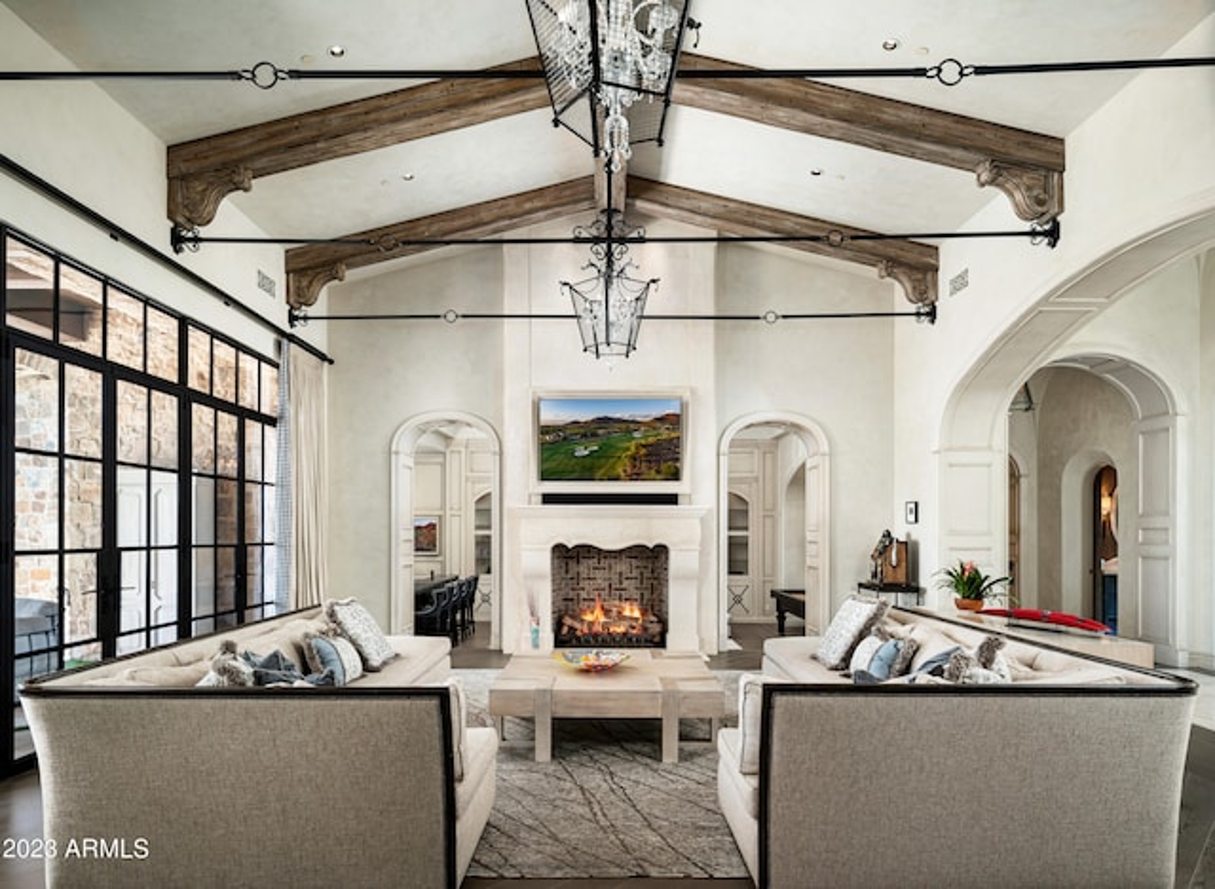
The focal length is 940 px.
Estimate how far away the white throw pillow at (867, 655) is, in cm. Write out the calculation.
Edges: (875, 634), (851, 674)
Real span ≈ 28.5 cm
Apparent span = √((875 − 851)² + (674 − 634)²) = 47 px
Distance from the camera = focal length × real span / apparent span = 940 × 28.5 / 47 = 570.0 cm
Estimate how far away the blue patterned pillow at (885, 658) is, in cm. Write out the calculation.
Edges: (890, 639), (879, 681)
Real span ≈ 24.4 cm
Apparent span = √((890 − 879)² + (681 − 639)²) = 43 px
Distance from the camera = focal length × real span / apparent span = 940 × 24.4 / 43 = 533.4 cm
